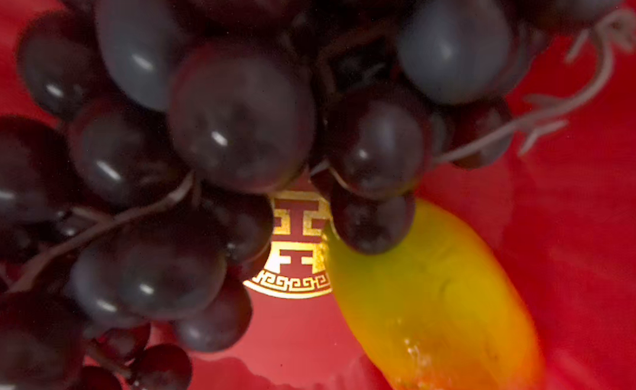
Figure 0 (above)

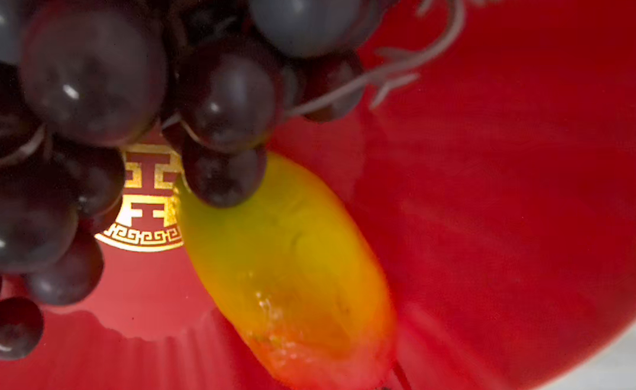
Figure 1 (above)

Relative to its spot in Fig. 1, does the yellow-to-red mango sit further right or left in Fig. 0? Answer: right
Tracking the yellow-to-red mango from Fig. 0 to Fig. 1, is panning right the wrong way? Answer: yes
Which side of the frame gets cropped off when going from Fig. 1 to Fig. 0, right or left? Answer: right
